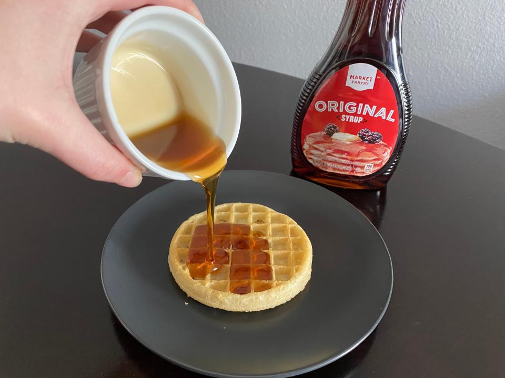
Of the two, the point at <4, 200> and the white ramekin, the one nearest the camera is the white ramekin.
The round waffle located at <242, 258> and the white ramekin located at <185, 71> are 0.135 m apart.
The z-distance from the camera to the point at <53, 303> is 0.427 m.
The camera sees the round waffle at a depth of 0.469 m.
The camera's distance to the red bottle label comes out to 0.510 m.
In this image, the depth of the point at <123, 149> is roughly 0.374 m.
